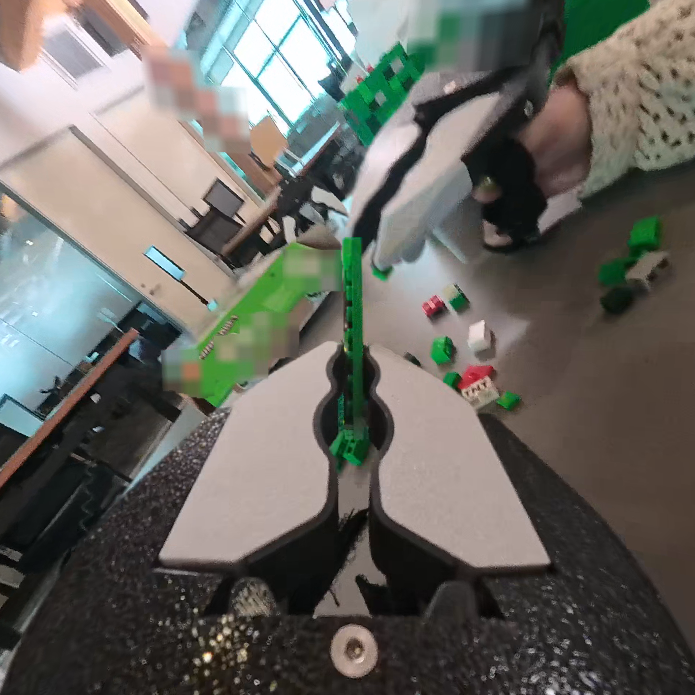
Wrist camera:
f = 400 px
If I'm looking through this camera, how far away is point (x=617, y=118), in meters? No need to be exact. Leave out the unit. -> 0.23
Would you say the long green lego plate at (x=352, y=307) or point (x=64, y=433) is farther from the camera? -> point (x=64, y=433)
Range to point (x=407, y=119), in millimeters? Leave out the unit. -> 234
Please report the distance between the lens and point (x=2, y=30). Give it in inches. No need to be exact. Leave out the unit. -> 138
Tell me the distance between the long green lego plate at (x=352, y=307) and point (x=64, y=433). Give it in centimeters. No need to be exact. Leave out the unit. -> 176
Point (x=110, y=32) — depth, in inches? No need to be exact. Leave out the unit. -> 169
